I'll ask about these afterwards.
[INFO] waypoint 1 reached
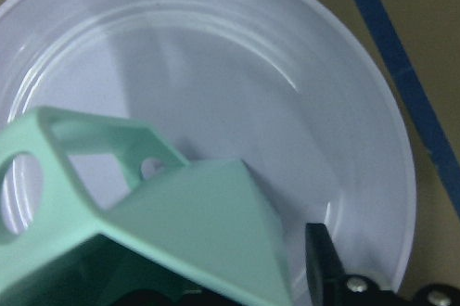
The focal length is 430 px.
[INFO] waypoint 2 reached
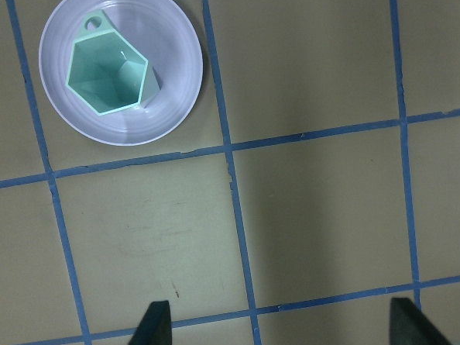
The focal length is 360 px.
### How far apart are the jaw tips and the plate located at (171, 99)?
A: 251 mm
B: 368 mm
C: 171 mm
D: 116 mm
B

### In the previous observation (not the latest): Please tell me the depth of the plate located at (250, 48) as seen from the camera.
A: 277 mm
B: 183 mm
B

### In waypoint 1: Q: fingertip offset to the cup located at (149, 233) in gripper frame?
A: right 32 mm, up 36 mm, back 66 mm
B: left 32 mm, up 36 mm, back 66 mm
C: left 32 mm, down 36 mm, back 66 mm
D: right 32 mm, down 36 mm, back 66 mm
B

